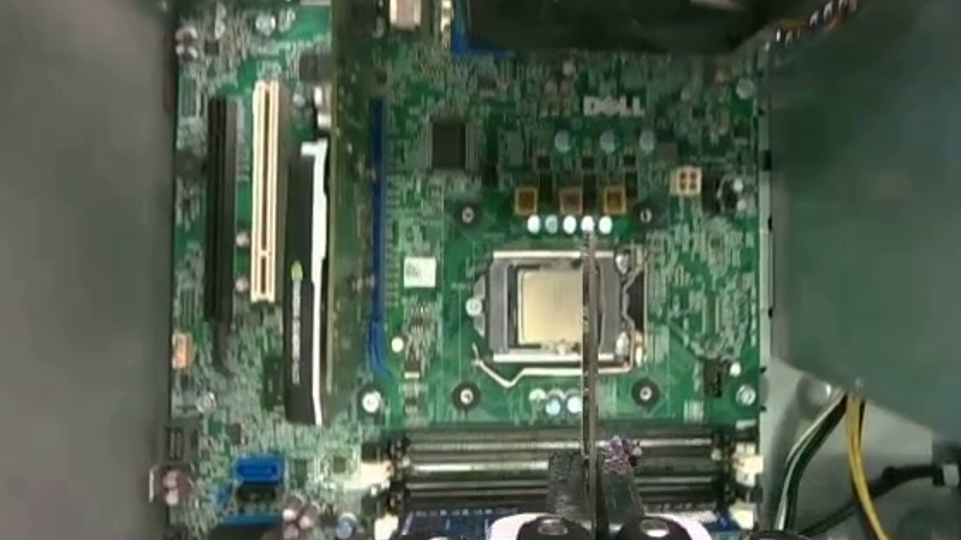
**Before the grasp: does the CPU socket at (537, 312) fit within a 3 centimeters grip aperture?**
no

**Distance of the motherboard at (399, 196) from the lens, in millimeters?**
The camera is separated from the motherboard at (399, 196) by 284 millimeters.

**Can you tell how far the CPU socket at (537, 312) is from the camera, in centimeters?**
Seen from the camera, the CPU socket at (537, 312) lies at a depth of 28.1 centimeters.

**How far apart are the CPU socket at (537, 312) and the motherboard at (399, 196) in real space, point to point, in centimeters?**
The direct distance between the CPU socket at (537, 312) and the motherboard at (399, 196) works out to 7.5 centimeters.

